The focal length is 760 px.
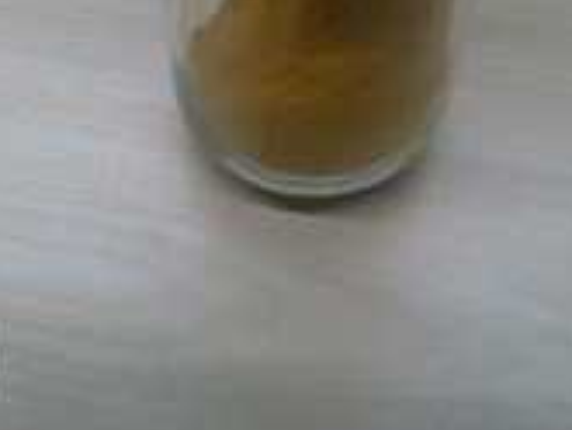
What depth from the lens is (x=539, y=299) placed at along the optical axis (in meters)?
0.140

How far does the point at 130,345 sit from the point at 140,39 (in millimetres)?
78

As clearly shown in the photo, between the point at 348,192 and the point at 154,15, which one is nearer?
the point at 348,192

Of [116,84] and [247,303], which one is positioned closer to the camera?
[247,303]

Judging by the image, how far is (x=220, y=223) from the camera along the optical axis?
0.487ft

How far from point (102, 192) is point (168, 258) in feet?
0.069

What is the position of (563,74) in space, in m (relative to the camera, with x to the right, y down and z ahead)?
(0.064, -0.032, 0.173)

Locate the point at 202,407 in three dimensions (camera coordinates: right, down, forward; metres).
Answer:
(-0.014, 0.032, 0.127)

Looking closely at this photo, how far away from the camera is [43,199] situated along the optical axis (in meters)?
0.150

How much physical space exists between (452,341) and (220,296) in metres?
0.042

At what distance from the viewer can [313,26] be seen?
108mm

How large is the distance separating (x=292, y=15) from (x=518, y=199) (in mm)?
69

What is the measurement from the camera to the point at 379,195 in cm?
15.3

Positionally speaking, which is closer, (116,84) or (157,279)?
(157,279)

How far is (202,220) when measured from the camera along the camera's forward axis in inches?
5.85

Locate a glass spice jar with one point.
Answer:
(327, 8)

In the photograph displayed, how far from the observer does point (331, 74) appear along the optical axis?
0.117m

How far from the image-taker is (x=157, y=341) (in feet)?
0.439
